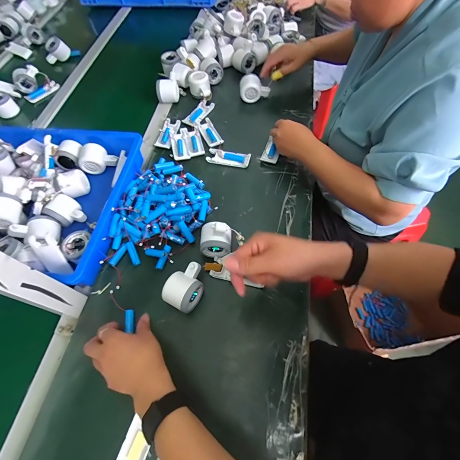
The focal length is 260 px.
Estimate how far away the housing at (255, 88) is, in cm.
72.7
